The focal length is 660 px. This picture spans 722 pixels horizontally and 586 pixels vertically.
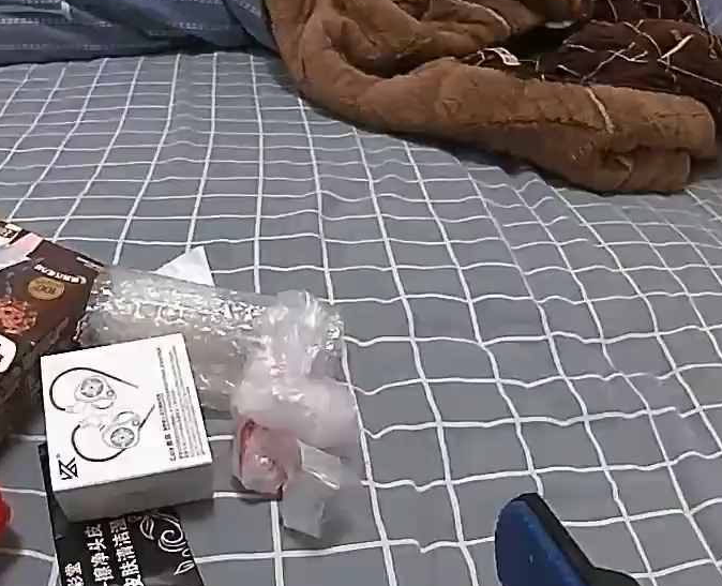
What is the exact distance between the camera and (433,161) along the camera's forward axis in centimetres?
65.3

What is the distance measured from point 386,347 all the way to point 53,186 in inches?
13.02

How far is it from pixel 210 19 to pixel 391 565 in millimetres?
768

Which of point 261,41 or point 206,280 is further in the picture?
point 261,41

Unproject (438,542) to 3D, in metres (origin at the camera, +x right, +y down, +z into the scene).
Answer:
(0.041, 0.118, 0.301)

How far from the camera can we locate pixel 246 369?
31.0 cm

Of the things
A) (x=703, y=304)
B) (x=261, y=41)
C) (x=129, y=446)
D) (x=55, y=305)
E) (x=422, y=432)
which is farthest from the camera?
(x=261, y=41)

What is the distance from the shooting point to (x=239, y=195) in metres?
0.543

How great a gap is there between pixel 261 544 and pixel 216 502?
0.033 metres

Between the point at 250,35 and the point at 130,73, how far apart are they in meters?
0.183

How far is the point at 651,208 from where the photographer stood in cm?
63.3

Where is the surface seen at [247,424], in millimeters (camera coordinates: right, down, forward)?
(-51, 61, 298)

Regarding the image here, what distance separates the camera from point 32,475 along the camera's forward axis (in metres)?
0.289

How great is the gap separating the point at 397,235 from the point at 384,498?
0.250 metres

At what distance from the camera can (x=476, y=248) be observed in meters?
0.516

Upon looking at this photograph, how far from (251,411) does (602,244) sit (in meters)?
0.376

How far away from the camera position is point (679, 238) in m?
0.579

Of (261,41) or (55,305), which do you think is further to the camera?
(261,41)

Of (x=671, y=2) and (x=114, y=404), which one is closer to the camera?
(x=114, y=404)

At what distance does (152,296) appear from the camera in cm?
34.1

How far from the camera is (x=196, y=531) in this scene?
0.918ft

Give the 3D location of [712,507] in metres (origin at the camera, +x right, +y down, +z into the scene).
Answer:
(0.213, 0.120, 0.336)

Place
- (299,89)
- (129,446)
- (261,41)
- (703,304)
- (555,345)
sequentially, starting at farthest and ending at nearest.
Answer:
(261,41) → (299,89) → (703,304) → (555,345) → (129,446)
